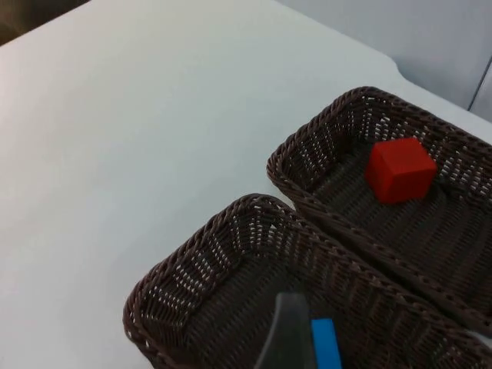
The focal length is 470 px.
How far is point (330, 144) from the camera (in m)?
0.55
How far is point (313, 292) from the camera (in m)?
0.46
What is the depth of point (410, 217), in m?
0.51
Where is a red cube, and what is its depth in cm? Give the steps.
Pixel: (400, 171)
Edges: (365, 175), (436, 165)
Size in pixels = √((436 − 365)² + (175 − 165)²) = 72 px
Real size ≈ 7.6 cm
Distance from the camera = focal length × real size / size in pixels = 470 × 7.6 / 72 = 49.6 cm
